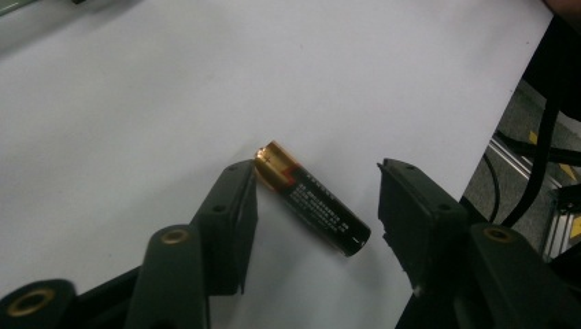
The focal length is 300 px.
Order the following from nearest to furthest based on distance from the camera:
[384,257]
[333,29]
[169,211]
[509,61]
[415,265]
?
[415,265]
[169,211]
[384,257]
[333,29]
[509,61]

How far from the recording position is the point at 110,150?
0.105 m

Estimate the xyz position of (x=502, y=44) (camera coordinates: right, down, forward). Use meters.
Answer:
(0.137, -0.078, 0.191)

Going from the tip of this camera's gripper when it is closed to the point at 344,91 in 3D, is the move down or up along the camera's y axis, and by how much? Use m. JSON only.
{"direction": "up", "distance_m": 0.043}

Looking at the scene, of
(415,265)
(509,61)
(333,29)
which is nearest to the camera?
(415,265)

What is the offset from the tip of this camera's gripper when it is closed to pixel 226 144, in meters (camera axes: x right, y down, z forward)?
(-0.035, -0.015, 0.004)

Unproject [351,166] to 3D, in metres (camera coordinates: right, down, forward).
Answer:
(0.027, 0.001, 0.132)

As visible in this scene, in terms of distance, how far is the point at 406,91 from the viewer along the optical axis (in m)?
0.154

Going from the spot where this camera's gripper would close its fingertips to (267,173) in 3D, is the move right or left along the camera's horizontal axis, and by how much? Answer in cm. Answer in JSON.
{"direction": "left", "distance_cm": 1.8}

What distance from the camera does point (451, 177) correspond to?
0.483 feet

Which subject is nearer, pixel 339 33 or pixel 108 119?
pixel 108 119

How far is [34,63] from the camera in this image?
0.346 ft

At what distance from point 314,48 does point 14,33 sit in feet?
0.385

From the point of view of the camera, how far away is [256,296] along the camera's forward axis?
105 mm

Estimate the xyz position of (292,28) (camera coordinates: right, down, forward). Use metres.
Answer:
(0.001, -0.066, 0.144)

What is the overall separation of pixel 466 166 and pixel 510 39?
109 mm

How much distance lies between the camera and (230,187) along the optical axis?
7.8 cm

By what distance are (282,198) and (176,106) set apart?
0.181 ft

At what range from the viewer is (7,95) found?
3.94 inches

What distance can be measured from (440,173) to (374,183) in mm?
39

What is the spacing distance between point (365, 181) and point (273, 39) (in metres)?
0.078

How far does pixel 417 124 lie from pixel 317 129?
0.056 m

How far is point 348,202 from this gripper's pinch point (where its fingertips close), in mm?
22

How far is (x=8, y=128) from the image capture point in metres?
0.097

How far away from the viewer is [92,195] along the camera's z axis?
99 mm

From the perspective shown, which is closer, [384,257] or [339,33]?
[384,257]
